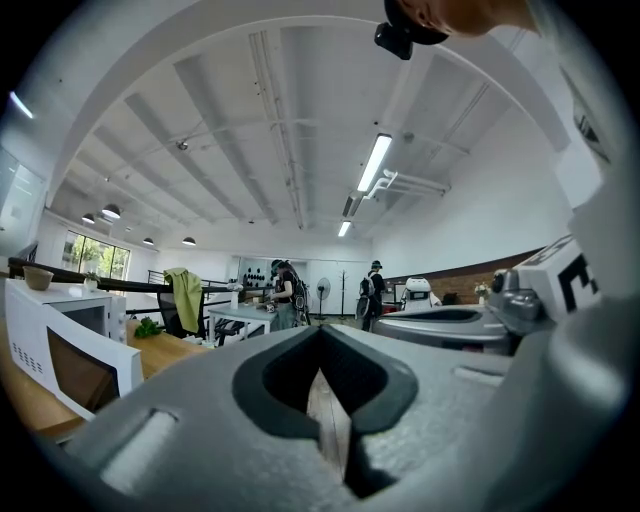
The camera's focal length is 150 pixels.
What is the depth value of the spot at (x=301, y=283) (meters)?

2.031

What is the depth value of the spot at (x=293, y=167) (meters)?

2.717

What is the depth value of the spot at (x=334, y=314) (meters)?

4.920

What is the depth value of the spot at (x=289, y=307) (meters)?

1.902

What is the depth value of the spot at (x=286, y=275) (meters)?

1.985

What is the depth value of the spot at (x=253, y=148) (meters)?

2.448

